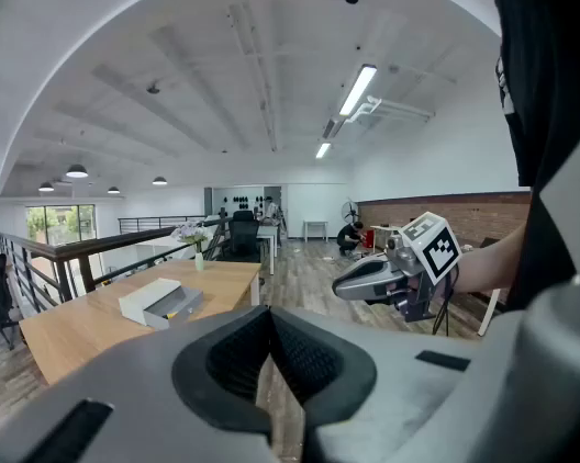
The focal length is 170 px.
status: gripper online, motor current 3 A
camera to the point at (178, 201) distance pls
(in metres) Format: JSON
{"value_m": 5.18}

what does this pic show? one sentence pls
A wide-angle view from a gripper in an open office or workshop, with a wooden table on the left and a second handheld device on the right.

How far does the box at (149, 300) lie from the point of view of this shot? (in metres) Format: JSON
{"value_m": 0.48}

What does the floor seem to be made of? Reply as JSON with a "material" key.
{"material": "wood or wood-look planks"}

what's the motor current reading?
The motor current is 3 A.

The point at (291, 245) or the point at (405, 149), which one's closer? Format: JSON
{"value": "point at (405, 149)"}

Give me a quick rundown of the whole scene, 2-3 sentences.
It's a bright, open indoor workspace with white walls, desks and a railing along the left side. A gripper fills the foreground, and another handheld device with a black-and-white marker cube is on the right by someone's arm. A couple of people are in the background, one of them crouching.

